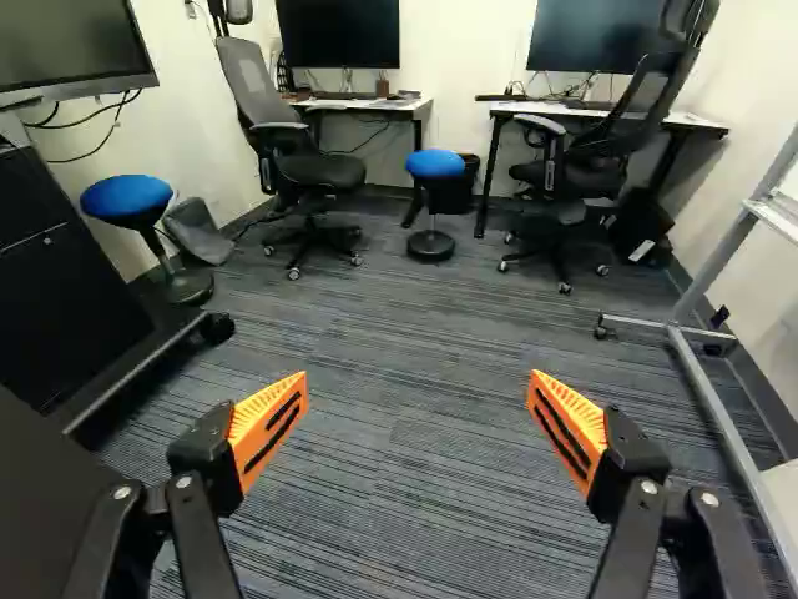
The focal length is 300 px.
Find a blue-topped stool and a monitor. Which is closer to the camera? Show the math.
Blue-topped stool: pixel (126, 200), depth: about 113.9 cm
Monitor: pixel (353, 34), depth: about 179.7 cm
Depths: 113.9 < 179.7
Answer: blue-topped stool
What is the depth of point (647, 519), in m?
0.09
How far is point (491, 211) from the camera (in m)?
2.46
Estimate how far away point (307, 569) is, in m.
0.75
